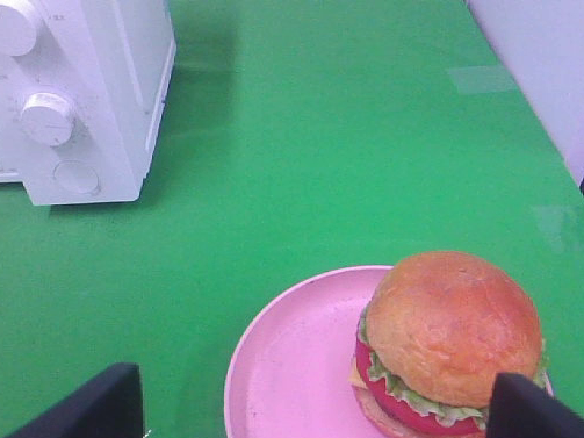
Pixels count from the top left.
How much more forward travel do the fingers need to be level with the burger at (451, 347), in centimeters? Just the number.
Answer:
14.2
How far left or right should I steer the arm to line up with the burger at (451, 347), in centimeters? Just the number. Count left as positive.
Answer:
-6.6
